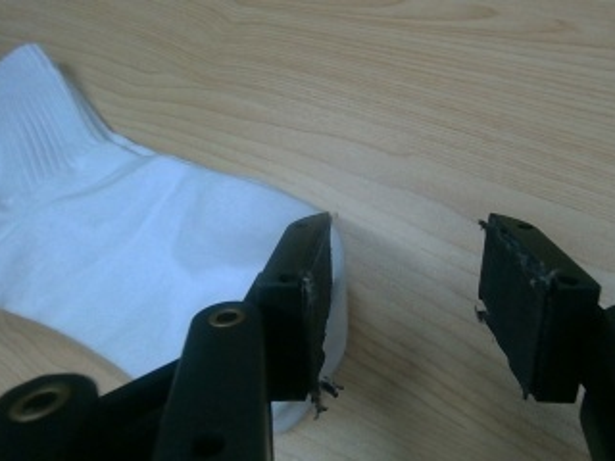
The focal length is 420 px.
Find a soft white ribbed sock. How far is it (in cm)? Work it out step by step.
Position in the image: (116, 237)
Opposite edges: (38, 322), (141, 146)
Size in the image = sqrt((141 - 38)^2 + (322 - 146)^2) = 204 px
True size ≈ 9.1 cm
Distance from the camera = focal length * true size / size in the image = 420 * 9.1 / 204 = 18.7 cm
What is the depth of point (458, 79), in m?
0.193
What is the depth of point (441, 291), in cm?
15.1
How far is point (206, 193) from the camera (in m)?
0.184
